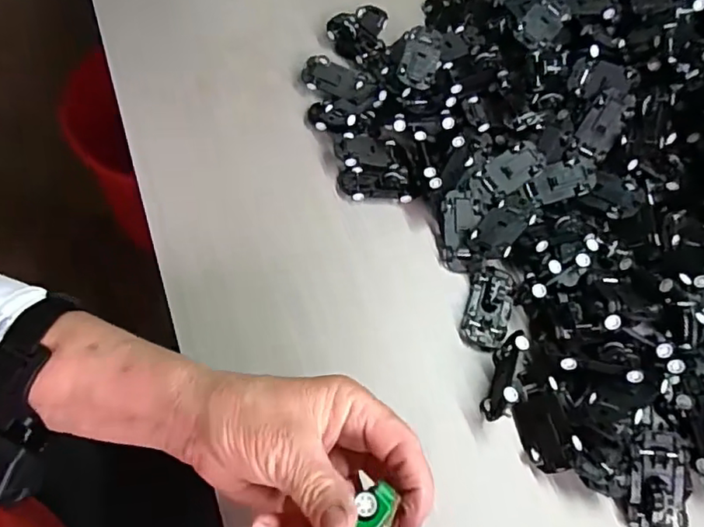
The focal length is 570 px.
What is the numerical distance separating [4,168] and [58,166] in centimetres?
13.0

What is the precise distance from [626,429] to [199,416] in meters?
0.262

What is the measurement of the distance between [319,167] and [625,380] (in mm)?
268

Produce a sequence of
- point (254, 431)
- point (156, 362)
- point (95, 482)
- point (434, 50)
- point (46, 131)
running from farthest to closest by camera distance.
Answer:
point (46, 131)
point (434, 50)
point (95, 482)
point (156, 362)
point (254, 431)

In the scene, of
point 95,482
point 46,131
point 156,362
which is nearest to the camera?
point 156,362

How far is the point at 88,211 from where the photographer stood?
4.168 ft

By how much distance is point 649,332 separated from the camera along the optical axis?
1.262 ft

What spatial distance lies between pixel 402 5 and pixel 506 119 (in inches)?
7.66

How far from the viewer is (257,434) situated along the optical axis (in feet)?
0.834

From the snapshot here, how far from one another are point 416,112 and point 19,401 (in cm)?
36.7

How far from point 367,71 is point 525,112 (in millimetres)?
146

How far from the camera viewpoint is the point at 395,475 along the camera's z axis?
0.868 ft

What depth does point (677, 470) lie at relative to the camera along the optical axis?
0.360 m

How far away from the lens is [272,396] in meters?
0.272

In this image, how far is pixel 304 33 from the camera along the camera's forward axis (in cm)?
54.5

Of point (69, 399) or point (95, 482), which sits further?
point (95, 482)

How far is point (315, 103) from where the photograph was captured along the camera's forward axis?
498mm

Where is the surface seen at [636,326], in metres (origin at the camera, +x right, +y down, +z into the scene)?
(0.185, 0.042, 0.385)

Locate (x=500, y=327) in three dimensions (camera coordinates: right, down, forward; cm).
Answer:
(10.5, 4.6, 41.4)

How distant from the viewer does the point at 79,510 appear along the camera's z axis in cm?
40.5

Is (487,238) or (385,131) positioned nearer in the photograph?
(487,238)

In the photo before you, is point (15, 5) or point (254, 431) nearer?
point (254, 431)

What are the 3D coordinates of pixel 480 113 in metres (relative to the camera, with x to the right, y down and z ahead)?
(0.105, -0.123, 0.476)
